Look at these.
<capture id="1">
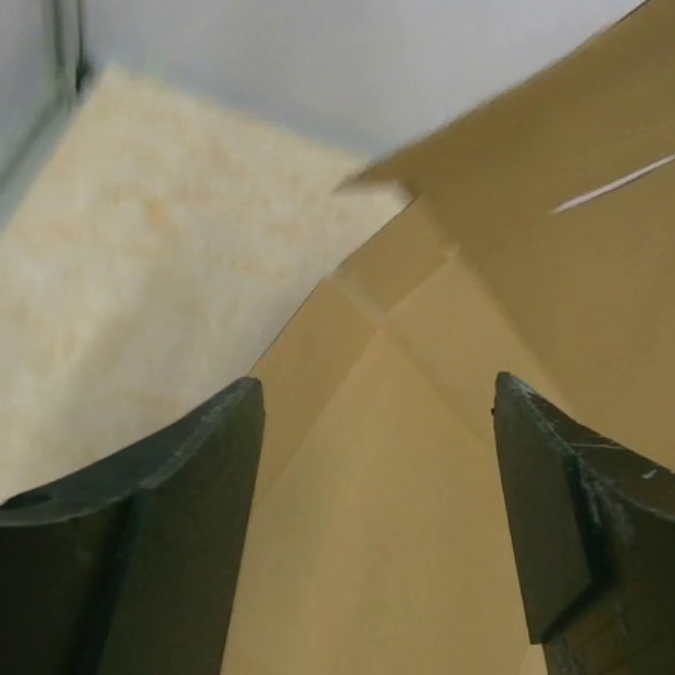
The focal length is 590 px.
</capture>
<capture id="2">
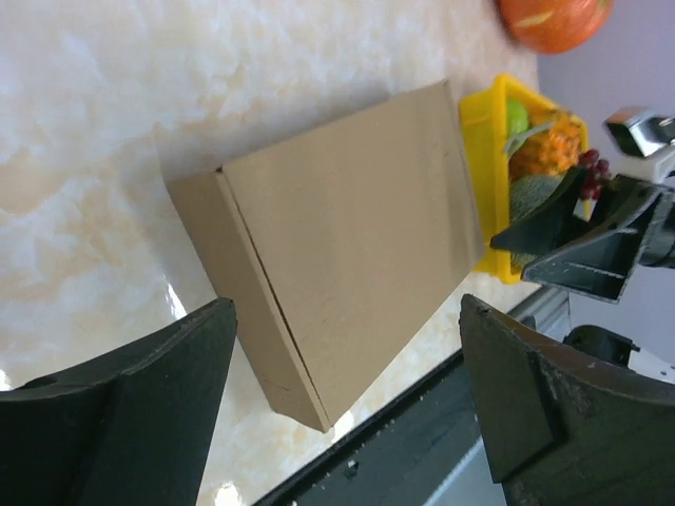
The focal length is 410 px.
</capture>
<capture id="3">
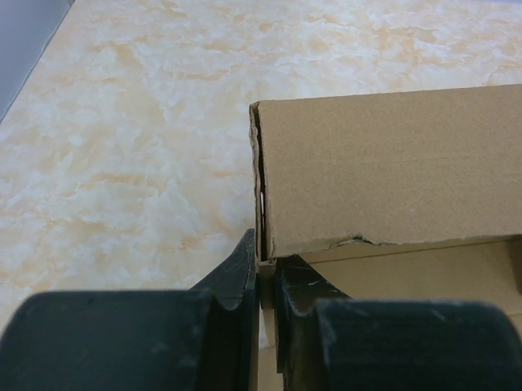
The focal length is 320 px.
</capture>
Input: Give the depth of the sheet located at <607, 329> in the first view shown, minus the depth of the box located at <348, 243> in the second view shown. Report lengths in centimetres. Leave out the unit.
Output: 7.0
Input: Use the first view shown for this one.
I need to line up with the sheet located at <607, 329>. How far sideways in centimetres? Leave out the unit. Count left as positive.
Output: -13.8
